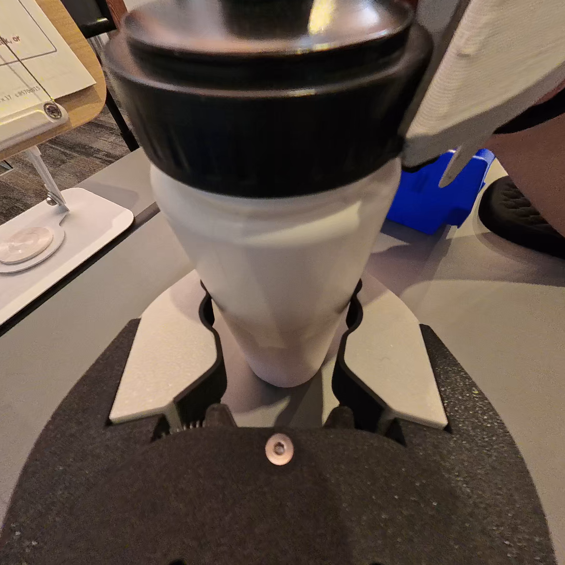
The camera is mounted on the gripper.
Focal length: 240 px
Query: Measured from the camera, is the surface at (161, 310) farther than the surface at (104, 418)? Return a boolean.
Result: True
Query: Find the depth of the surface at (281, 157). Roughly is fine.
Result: 4 centimeters from the camera.
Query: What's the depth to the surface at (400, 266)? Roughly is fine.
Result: About 27 centimeters.
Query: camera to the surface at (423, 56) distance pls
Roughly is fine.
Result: It's about 4 centimeters away.
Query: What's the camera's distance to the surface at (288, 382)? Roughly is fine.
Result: I'd say 17 centimeters.
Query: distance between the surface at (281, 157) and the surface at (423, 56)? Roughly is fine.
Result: That's roughly 3 centimeters.
